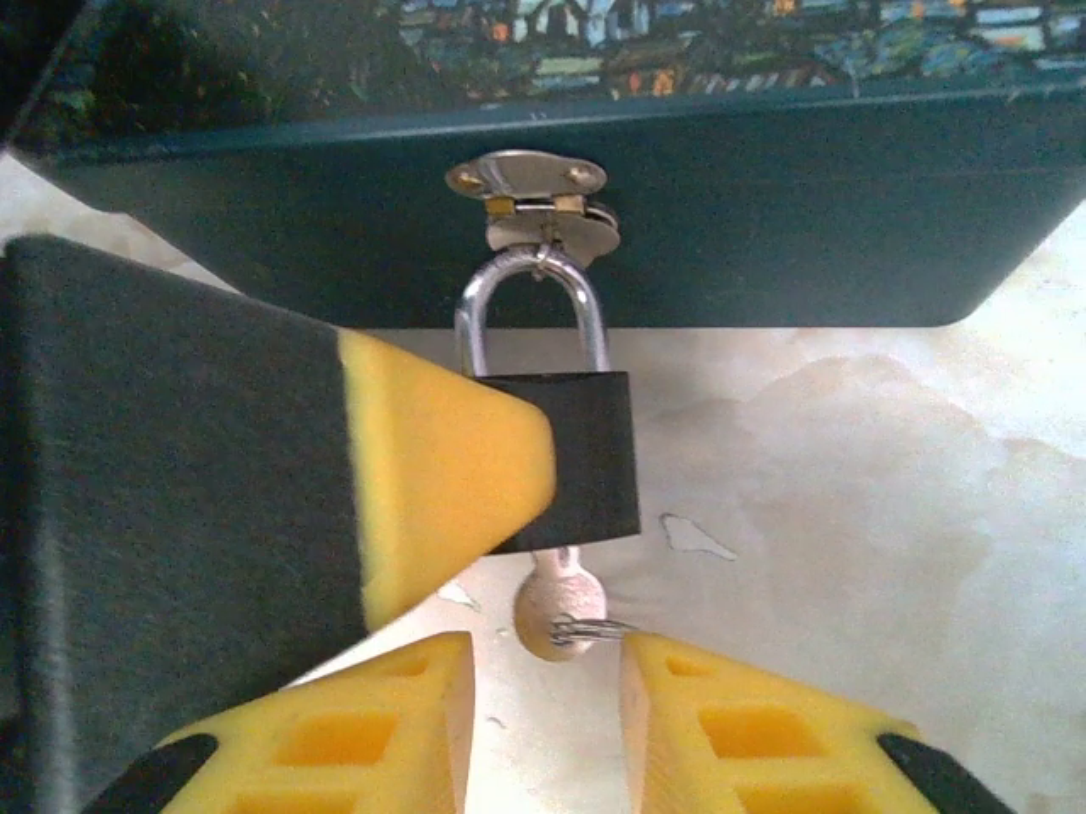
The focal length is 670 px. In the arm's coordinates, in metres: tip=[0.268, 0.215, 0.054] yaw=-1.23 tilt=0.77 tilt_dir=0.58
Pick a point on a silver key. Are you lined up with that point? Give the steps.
Silver key: pixel (557, 611)
Where the gripper would land, going straight down: (575, 656)
Gap right in the picture ≈ -0.003 m
Gap up in the picture ≈ 0.007 m
Picture right, in the arm's axes = (cos(yaw), sin(yaw)) = (cos(-1.23), sin(-1.23)) = (0.334, -0.942)
Picture up, in the arm's axes = (-sin(yaw), cos(yaw)) = (0.942, 0.334)
Move = gap right × picture right + gap up × picture up = -0.003 × (0.334, -0.942) + 0.007 × (0.942, 0.334) = (0.006, 0.005) m
Goal = tip + move = (0.268, 0.215) + (0.006, 0.005) = (0.274, 0.220) m
Distance to move = √(0.006² + 0.005²) = 0.008 m
Lined up (within 0.02 m)? 0.008 < 0.02, so yes
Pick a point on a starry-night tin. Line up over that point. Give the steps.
Starry-night tin: pixel (764, 221)
Where the gripper would land, going straight down: (575, 656)
Gap right in the picture ≈ 0.035 m
Gap up in the picture ≈ 0.066 m
Picture right, in the arm's axes = (cos(yaw), sin(yaw)) = (cos(-1.23), sin(-1.23)) = (0.334, -0.942)
Picture up, in the arm's axes = (-sin(yaw), cos(yaw)) = (0.942, 0.334)
Move = gap right × picture right + gap up × picture up = 0.035 × (0.334, -0.942) + 0.066 × (0.942, 0.334) = (0.074, -0.011) m
Goal = tip + move = (0.268, 0.215) + (0.074, -0.011) = (0.342, 0.204) m
Distance to move = √(0.074² + (-0.011)²) = 0.075 m
Lined up before the move (within 0.02 m)? 0.075 ≥ 0.02, so no
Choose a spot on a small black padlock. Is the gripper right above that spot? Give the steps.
Small black padlock: pixel (586, 450)
Where the gripper would land, going straight down: (575, 656)
Gap right in the picture ≈ 0.005 m
Gap up in the picture ≈ 0.033 m
Picture right, in the arm's axes = (cos(yaw), sin(yaw)) = (cos(-1.23), sin(-1.23)) = (0.334, -0.942)
Picture up, in the arm's axes = (-sin(yaw), cos(yaw)) = (0.942, 0.334)
Move = gap right × picture right + gap up × picture up = 0.005 × (0.334, -0.942) + 0.033 × (0.942, 0.334) = (0.033, 0.006) m
Goal = tip + move = (0.268, 0.215) + (0.033, 0.006) = (0.301, 0.221) m
Distance to move = √(0.033² + 0.006²) = 0.034 m
Lined up (within 0.02 m)? 0.034 ≥ 0.02, so no
